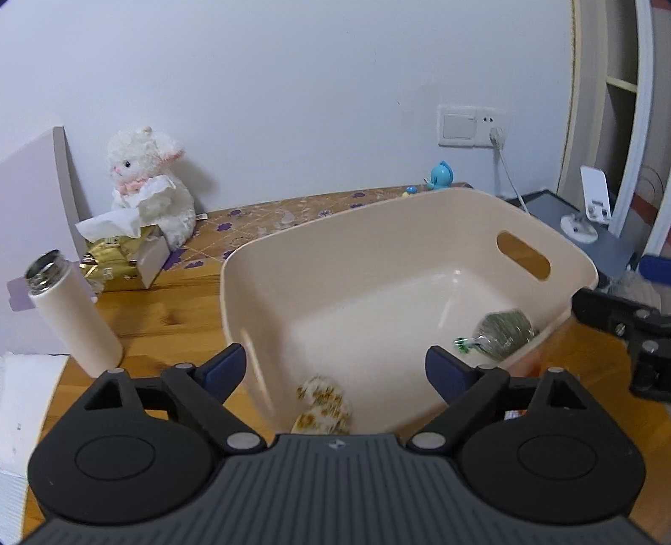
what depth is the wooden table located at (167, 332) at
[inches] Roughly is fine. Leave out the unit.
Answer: 14
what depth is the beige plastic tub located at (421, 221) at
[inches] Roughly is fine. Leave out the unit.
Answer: 13
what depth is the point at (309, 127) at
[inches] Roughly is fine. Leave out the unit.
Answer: 21
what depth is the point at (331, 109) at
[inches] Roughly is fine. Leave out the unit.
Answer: 21
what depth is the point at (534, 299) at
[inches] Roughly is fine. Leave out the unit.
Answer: 11
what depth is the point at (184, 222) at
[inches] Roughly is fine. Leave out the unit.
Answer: 20
